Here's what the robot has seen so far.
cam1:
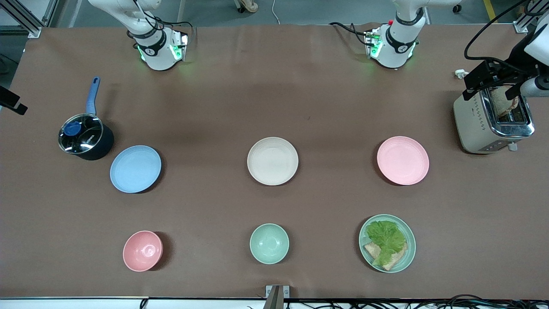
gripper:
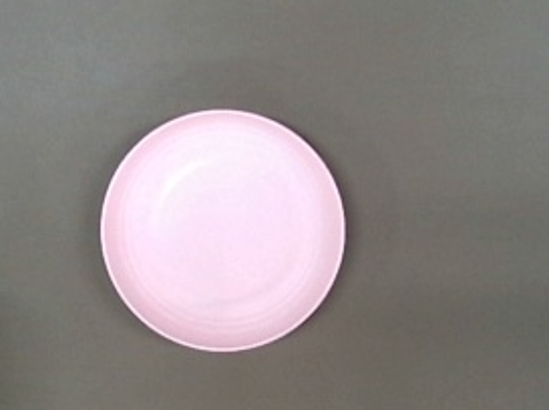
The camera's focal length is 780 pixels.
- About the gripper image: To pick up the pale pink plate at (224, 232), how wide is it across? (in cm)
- 19.9 cm wide.
